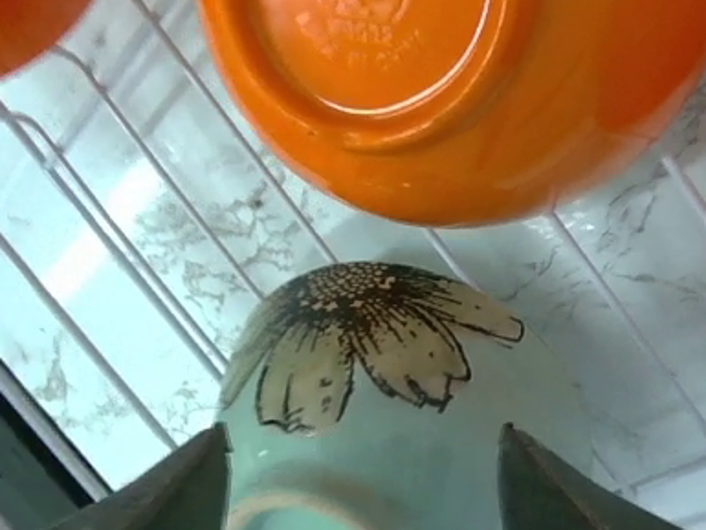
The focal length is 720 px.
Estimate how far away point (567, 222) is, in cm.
20.2
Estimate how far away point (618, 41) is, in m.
0.12
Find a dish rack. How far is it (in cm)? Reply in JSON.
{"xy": [123, 153], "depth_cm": 25.7}
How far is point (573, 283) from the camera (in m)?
0.21
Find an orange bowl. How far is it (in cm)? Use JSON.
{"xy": [453, 66], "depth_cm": 11.7}
